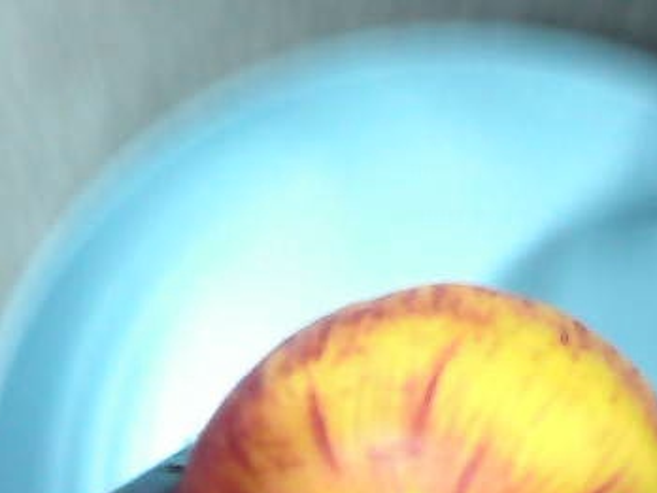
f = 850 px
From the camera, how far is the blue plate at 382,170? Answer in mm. 192 millimetres
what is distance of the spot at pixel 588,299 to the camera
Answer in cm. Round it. 18 centimetres
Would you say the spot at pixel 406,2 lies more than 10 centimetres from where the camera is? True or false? true
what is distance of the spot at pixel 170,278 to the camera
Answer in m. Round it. 0.20 metres
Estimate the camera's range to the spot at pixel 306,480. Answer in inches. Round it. 3 inches
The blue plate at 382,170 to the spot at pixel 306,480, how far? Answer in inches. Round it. 4 inches
